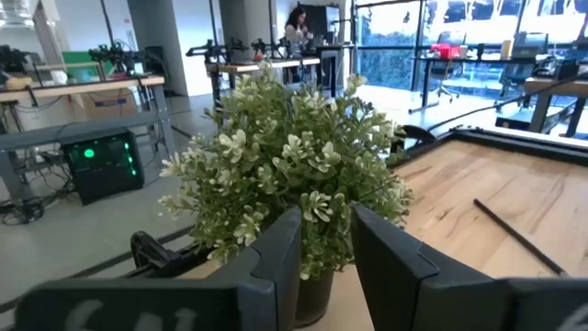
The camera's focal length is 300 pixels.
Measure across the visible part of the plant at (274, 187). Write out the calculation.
Actual size: about 16.1 cm
Edges: (198, 245), (377, 111)
Size in the image = sqrt((377 - 198)^2 + (245 - 111)^2) = 224 px
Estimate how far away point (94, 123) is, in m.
2.305
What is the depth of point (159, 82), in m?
2.471
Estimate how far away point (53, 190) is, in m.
2.467
